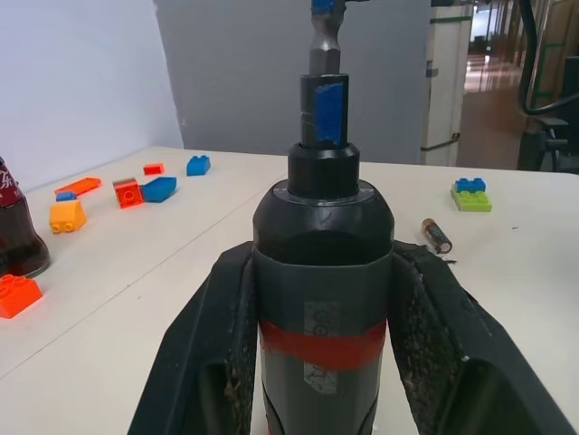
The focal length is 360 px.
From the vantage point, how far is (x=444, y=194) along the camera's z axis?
447 millimetres

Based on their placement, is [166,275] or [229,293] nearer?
[229,293]

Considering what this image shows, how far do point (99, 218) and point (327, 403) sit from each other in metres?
0.46

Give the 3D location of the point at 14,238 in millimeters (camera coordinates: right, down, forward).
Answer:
(-265, 17, 340)

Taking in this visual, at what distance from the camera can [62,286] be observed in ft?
1.09

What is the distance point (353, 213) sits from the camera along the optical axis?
0.07 meters

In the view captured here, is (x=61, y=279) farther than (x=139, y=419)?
Yes

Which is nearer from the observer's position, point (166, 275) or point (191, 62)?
point (166, 275)

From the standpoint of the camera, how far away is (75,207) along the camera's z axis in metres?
0.45

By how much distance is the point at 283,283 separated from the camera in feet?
0.26

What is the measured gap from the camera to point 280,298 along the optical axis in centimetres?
8.0

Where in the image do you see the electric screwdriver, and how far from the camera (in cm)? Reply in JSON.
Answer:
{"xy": [320, 298], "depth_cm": 7.7}

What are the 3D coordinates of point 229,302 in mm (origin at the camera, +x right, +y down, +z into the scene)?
(-12, 16, 70)

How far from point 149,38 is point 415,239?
0.75 metres

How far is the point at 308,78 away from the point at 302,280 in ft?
0.14

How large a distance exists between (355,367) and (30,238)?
1.263 ft

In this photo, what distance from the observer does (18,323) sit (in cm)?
28.9

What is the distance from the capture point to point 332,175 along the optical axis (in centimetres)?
7.6
